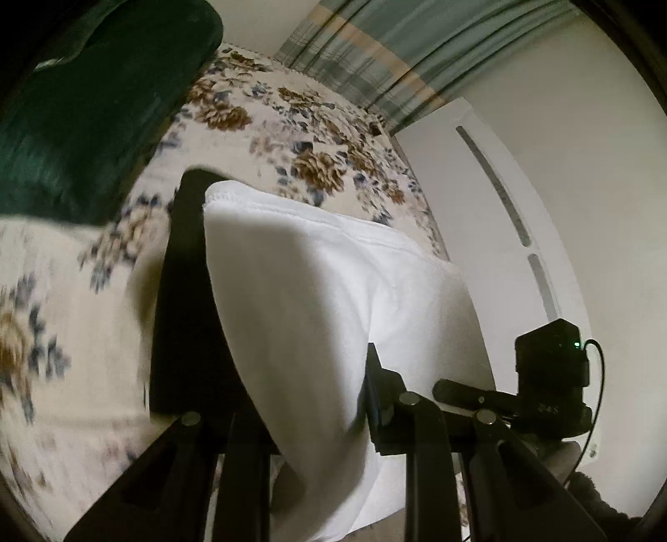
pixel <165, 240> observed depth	12.4 in.
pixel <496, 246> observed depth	36.4 in.
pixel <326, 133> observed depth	28.7 in.
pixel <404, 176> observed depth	39.7 in.
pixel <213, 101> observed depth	18.4 in.
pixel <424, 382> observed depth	6.5 in.
